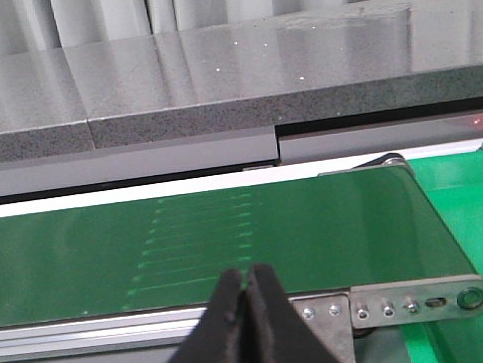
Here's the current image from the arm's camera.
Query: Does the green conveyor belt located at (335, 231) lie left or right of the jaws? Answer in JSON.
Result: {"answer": "right"}
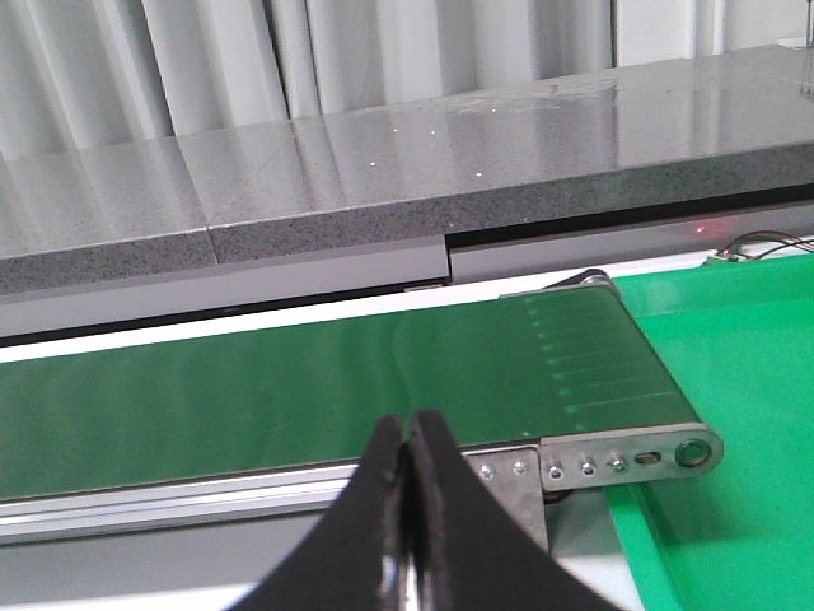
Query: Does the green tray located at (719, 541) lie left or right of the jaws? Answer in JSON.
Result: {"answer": "right"}
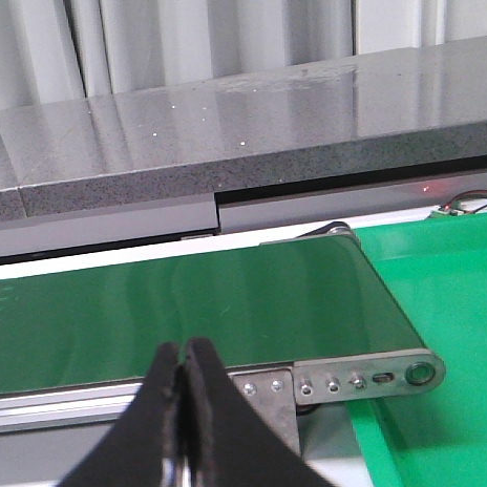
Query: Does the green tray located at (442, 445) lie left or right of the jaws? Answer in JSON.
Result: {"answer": "right"}
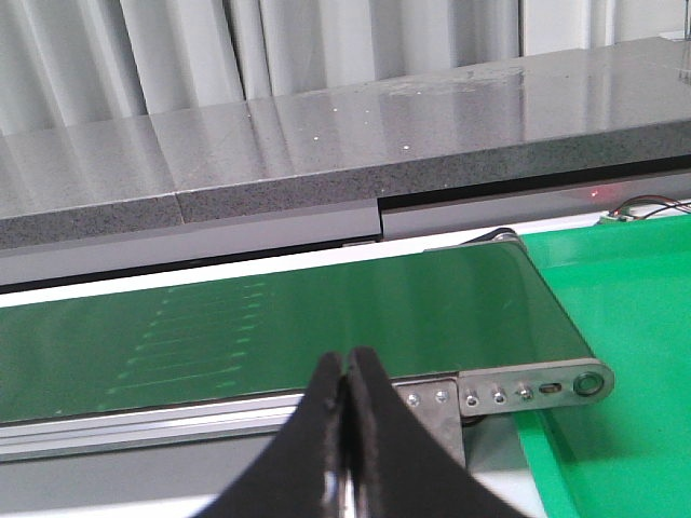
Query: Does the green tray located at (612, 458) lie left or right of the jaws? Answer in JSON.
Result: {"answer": "right"}
